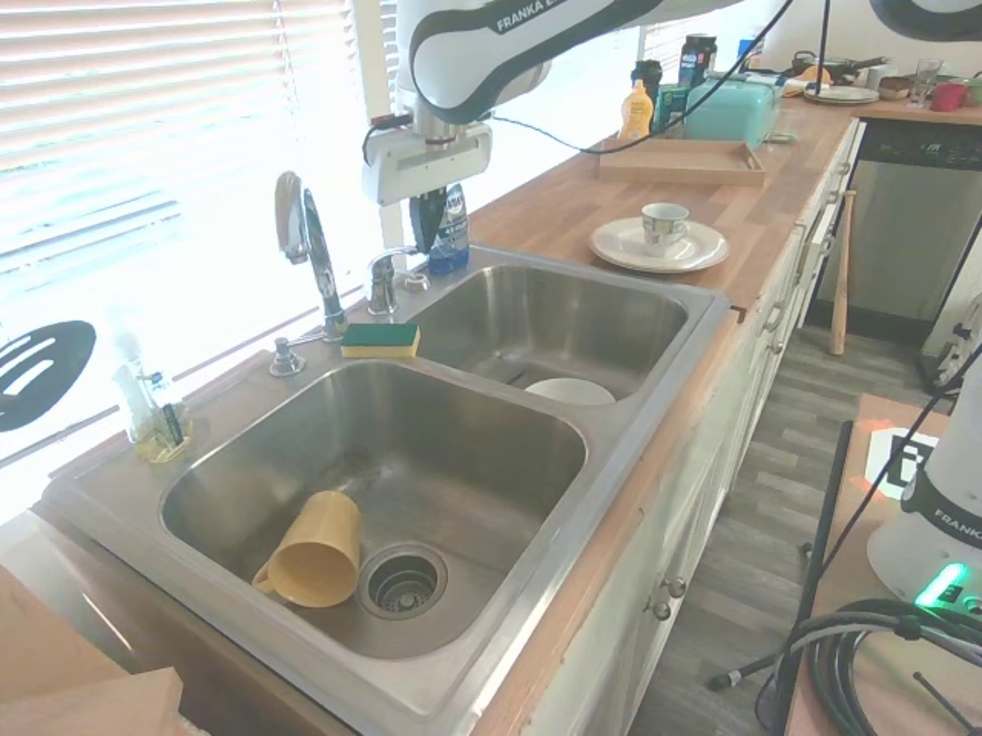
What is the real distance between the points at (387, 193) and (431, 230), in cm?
11.5
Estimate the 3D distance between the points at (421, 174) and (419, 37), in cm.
19.8
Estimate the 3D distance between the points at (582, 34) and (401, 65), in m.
0.252
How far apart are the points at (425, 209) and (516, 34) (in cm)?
30.1
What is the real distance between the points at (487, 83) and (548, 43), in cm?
6.6
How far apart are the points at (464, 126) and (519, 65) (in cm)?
19.8
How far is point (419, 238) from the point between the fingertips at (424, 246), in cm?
1.9
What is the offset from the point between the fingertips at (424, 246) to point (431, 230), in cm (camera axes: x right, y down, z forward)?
1.3, -1.7, -2.2
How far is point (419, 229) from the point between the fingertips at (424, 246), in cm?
3.5
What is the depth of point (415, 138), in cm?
71.4
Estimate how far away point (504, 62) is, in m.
0.545
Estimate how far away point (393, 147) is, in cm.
69.6
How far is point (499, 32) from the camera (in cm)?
53.4
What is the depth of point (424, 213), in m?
0.801
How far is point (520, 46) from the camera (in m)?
0.534
